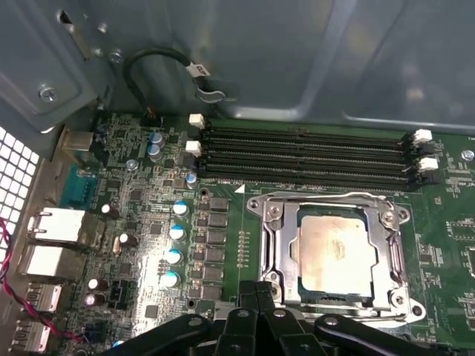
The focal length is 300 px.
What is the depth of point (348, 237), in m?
0.171
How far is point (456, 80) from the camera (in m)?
0.163
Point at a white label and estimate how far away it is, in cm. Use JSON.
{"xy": [195, 70], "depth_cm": 17.1}
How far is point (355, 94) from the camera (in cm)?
18.0
